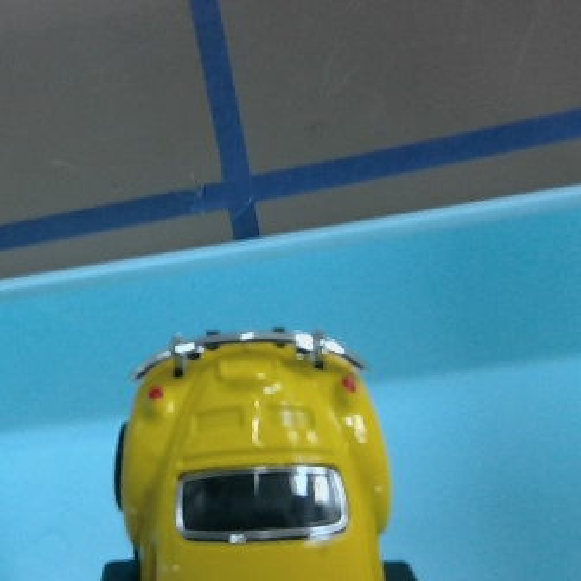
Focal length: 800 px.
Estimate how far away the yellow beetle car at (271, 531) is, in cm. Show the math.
Physical span ≈ 4.2 cm
Opposite edges: (128, 531), (381, 531)
Span in the image = 381 - 128 = 253 px
Distance = focal length * physical span / span in the image = 800 * 4.2 / 253 = 13.3 cm
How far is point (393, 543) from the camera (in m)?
0.32
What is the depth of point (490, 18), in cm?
27.5
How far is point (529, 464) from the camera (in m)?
0.30
